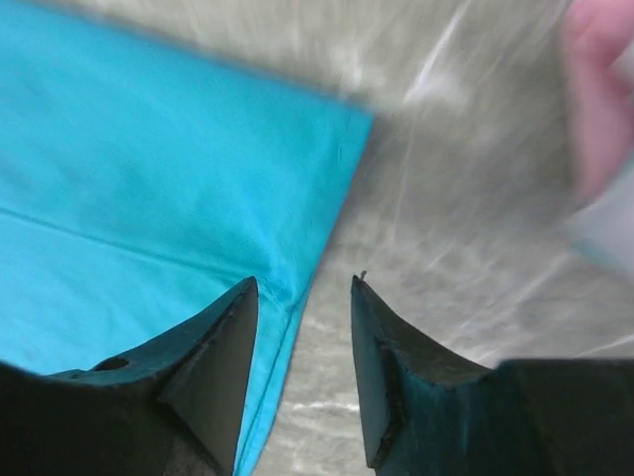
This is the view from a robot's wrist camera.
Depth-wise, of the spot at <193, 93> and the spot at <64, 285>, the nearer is the spot at <193, 93>.
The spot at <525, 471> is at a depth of 3 centimetres.
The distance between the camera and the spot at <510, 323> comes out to 21 centimetres.
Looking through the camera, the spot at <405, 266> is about 20 centimetres away.
